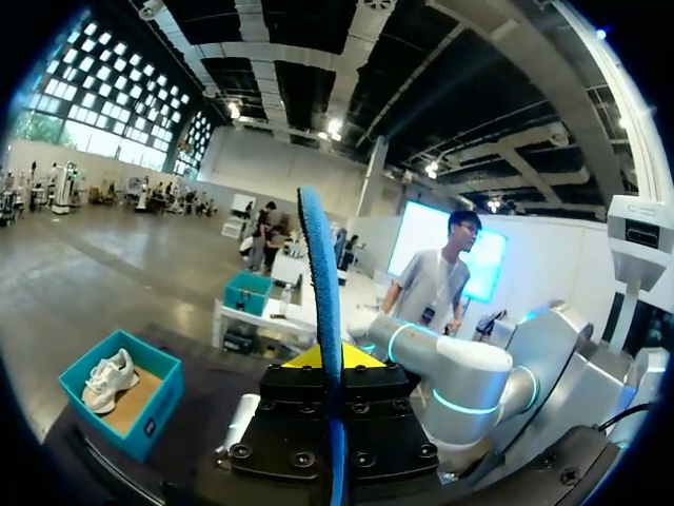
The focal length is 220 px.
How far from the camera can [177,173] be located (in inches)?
244.07

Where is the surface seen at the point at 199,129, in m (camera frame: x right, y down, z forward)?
(-5.035, -4.794, 6.121)

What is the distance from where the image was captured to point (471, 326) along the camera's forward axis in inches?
106.94

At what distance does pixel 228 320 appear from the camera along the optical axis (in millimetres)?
1571

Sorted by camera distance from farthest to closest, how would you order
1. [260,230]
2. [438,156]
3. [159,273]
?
[438,156]
[260,230]
[159,273]

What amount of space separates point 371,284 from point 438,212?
4282mm

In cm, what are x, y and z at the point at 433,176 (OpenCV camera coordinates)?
(313.2, -260.5, 629.3)

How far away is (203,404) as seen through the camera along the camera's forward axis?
0.534m

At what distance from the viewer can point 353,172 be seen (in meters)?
6.848

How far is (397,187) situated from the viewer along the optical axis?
6620mm

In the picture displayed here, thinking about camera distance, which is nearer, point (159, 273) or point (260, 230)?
point (159, 273)

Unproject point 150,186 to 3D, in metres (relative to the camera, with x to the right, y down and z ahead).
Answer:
(-6.745, -2.631, 5.712)

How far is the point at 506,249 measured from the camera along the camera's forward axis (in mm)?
1557

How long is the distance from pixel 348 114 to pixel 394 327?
21.268 ft

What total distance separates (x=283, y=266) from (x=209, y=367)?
3.365 meters

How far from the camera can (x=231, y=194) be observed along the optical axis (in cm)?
666.6

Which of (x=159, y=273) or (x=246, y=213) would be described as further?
(x=246, y=213)

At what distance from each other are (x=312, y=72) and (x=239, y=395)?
19.655 ft

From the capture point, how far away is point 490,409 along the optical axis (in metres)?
0.209

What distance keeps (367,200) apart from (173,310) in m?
5.717

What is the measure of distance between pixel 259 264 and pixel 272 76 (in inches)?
190.26

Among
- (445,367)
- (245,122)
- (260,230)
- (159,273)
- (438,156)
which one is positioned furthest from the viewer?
(245,122)

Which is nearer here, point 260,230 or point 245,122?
point 260,230
